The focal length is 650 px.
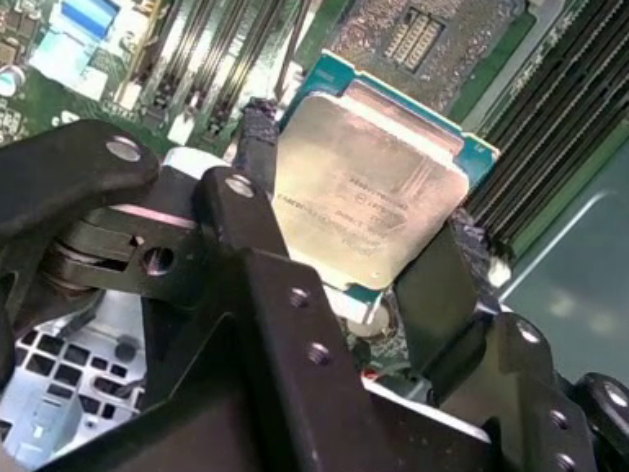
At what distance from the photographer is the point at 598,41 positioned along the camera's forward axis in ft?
0.722

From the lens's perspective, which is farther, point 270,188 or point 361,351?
point 361,351

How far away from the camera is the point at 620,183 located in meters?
0.240

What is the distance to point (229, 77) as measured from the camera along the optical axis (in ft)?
0.745

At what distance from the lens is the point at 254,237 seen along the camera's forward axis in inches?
3.95

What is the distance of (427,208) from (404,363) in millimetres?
175

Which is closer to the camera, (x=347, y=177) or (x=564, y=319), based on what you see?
(x=347, y=177)

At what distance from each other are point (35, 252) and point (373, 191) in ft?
0.256

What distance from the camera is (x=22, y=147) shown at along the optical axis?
9.2cm

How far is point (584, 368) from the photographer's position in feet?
0.711

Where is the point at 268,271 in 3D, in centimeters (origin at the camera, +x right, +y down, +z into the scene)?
(-0.6, 0.5, 8.9)

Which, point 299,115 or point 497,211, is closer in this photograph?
point 299,115

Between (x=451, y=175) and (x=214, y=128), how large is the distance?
0.118 m

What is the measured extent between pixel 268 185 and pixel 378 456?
0.217 ft

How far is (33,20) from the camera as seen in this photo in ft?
0.719

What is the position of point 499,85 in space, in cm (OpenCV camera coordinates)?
(6.5, -5.3, 22.9)

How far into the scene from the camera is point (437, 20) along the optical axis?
21.7 centimetres
